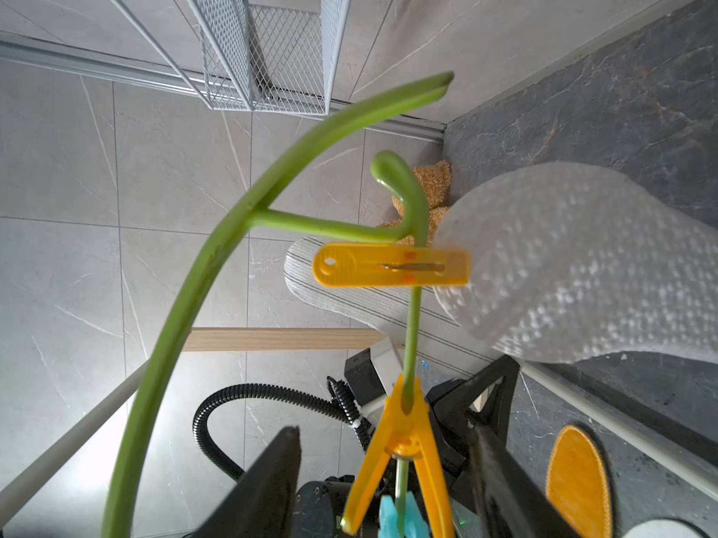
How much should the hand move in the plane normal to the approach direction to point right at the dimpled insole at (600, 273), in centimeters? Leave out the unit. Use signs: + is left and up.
-8.2, 3.4
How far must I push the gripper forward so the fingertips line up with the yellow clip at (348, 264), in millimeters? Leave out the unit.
23
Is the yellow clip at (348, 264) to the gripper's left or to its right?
left
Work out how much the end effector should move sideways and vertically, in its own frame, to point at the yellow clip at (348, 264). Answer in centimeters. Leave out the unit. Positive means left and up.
1.3, 4.7
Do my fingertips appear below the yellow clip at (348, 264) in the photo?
yes
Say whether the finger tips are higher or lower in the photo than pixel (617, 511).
higher
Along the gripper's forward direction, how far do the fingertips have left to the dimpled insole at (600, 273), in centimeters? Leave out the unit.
4.3
